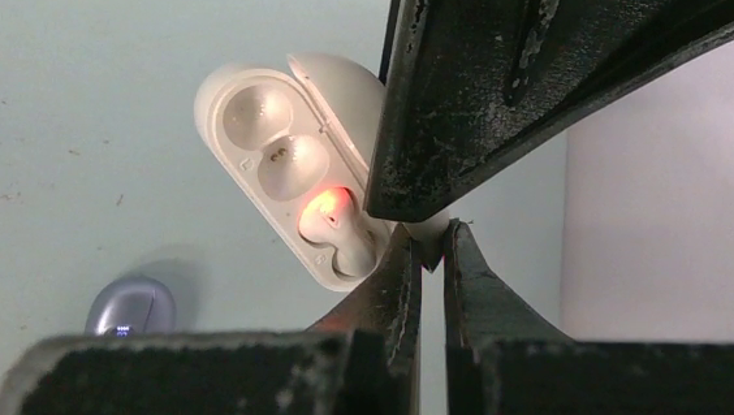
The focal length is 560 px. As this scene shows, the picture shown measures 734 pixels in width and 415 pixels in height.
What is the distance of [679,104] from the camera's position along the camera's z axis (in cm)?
50.4

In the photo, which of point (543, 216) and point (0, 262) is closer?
point (0, 262)

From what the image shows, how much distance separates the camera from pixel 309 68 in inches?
4.94

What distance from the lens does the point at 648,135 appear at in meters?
0.532

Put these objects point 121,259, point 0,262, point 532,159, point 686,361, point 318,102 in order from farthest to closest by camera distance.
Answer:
point 532,159, point 121,259, point 0,262, point 318,102, point 686,361

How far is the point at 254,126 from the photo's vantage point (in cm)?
13.3

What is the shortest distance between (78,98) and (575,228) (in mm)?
494

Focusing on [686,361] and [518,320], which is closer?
[686,361]

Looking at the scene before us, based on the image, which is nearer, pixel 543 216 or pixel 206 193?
pixel 206 193

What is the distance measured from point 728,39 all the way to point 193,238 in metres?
0.354

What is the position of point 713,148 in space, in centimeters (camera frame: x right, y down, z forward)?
(32.4, -5.4, 48.4)

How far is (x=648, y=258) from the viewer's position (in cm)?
54.6

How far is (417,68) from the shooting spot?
10.1 cm

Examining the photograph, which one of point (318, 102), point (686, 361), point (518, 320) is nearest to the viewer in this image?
point (686, 361)

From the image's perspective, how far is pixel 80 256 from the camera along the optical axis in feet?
1.164

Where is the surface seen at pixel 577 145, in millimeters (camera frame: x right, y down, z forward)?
(236, -70, 601)

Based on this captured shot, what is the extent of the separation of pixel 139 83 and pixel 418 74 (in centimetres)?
30.1

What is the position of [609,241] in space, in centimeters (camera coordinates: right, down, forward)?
(26.2, 3.7, 58.1)

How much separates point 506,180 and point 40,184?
1.298 ft

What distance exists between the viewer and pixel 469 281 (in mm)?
99

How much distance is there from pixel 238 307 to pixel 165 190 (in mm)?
98

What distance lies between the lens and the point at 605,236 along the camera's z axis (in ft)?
1.916

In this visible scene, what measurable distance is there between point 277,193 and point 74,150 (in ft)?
0.826
